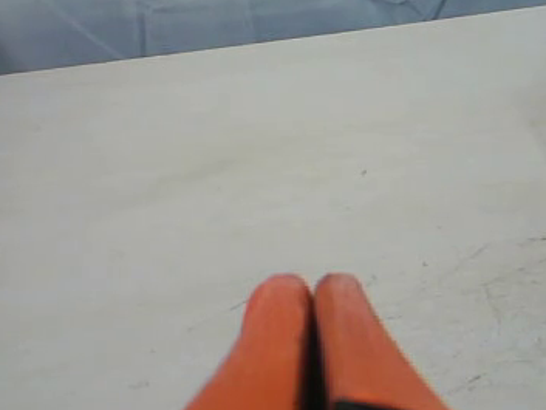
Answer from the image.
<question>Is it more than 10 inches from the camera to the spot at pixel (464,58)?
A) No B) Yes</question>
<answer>B</answer>
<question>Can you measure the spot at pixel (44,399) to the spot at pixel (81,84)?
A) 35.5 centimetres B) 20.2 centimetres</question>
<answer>A</answer>
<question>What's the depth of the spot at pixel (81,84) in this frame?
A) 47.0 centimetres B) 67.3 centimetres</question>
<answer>B</answer>
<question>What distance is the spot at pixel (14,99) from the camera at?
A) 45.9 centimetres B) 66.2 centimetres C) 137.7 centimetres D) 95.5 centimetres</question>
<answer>B</answer>
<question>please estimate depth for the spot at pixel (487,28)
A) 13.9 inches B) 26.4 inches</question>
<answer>B</answer>
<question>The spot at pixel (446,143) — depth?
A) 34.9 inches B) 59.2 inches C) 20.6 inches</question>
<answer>C</answer>
